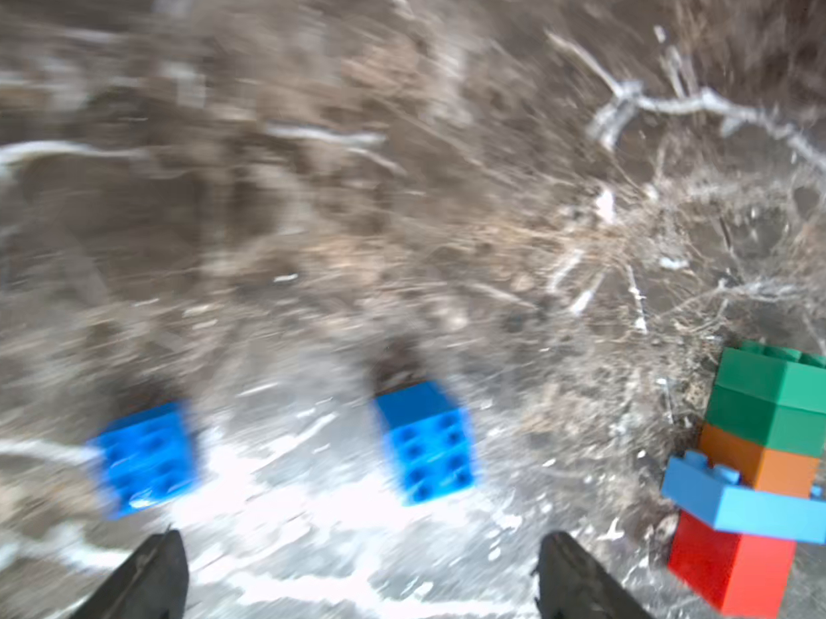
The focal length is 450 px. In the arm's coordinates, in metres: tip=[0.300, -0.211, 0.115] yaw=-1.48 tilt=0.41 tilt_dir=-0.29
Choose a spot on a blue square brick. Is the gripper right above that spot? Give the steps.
Blue square brick: pixel (426, 422)
Going straight down, the gripper lands at: (318, 400)
Error right in the image ≈ 0.038 m
Error up in the image ≈ 0.002 m
Image right, in the arm's axes = (cos(yaw), sin(yaw)) = (cos(-1.48), sin(-1.48)) = (0.091, -0.996)
Image up, in the arm's axes = (-sin(yaw), cos(yaw)) = (0.996, 0.091)
Move = error right · image right + error up · image up = 0.038 · (0.091, -0.996) + 0.002 · (0.996, 0.091) = (0.005, -0.038) m
Target = tip + move = (0.300, -0.211) + (0.005, -0.038) = (0.305, -0.249) m
Length of the move = √(0.005² + (-0.038)²) = 0.038 m
Lined up (within 0.02 m)? 0.038 ≥ 0.02, so no
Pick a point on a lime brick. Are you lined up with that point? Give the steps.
Lime brick: pixel (797, 380)
Going straight down, the gripper lands at: (318, 400)
Error right in the image ≈ 0.216 m
Error up in the image ≈ 0.007 m
Image right, in the arm's axes = (cos(yaw), sin(yaw)) = (cos(-1.48), sin(-1.48)) = (0.091, -0.996)
Image up, in the arm's axes = (-sin(yaw), cos(yaw)) = (0.996, 0.091)
Move = error right · image right + error up · image up = 0.216 · (0.091, -0.996) + 0.007 · (0.996, 0.091) = (0.027, -0.214) m
Target = tip + move = (0.300, -0.211) + (0.027, -0.214) = (0.327, -0.425) m
Length of the move = √(0.027² + (-0.214)²) = 0.216 m
Lined up (within 0.02 m)? 0.216 ≥ 0.02, so no
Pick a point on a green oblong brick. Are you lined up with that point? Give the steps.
Green oblong brick: pixel (789, 430)
Going straight down, the gripper lands at: (318, 400)
Error right in the image ≈ 0.214 m
Error up in the image ≈ -0.014 m
Image right, in the arm's axes = (cos(yaw), sin(yaw)) = (cos(-1.48), sin(-1.48)) = (0.091, -0.996)
Image up, in the arm's axes = (-sin(yaw), cos(yaw)) = (0.996, 0.091)
Move = error right · image right + error up · image up = 0.214 · (0.091, -0.996) + (-0.014) · (0.996, 0.091) = (0.006, -0.214) m
Target = tip + move = (0.300, -0.211) + (0.006, -0.214) = (0.306, -0.425) m
Length of the move = √(0.006² + (-0.214)²) = 0.214 m
Lined up (within 0.02 m)? 0.214 ≥ 0.02, so no
